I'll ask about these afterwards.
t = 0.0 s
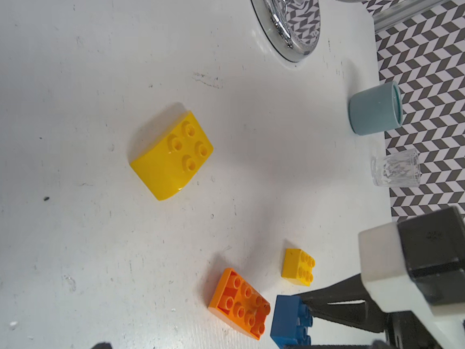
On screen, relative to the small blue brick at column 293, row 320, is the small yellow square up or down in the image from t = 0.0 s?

up

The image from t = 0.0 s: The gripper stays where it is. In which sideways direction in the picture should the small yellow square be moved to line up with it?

left

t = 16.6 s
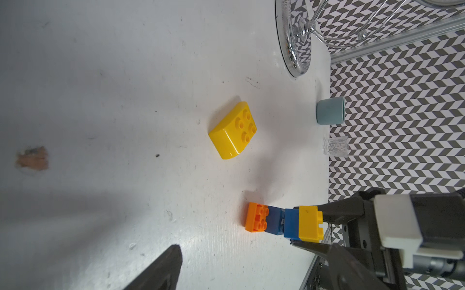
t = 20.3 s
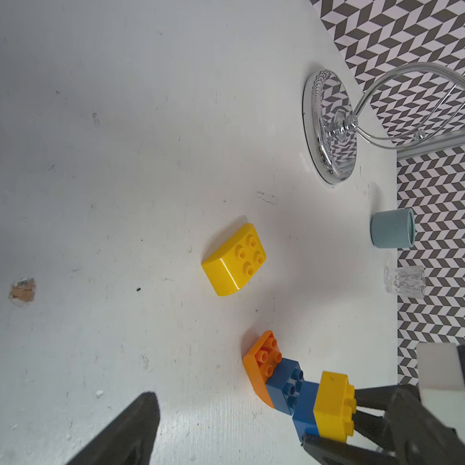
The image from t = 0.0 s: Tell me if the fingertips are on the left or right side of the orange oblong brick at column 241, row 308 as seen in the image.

left

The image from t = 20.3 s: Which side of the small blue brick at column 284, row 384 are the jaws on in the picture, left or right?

left

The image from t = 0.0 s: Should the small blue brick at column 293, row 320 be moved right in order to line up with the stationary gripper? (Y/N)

N

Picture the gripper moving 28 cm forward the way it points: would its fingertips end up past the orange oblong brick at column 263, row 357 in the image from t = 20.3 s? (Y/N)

Y

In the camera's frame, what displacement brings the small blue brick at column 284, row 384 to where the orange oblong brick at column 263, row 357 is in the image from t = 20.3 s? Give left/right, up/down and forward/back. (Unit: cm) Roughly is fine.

left 2 cm, up 2 cm, forward 1 cm

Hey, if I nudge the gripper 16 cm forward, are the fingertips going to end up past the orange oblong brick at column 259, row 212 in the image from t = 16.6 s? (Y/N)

Y

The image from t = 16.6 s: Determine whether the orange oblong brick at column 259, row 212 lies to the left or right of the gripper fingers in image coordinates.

right

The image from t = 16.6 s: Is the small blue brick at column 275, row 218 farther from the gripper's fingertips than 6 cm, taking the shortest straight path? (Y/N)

Y

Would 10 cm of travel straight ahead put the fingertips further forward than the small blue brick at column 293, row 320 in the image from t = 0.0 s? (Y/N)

Y

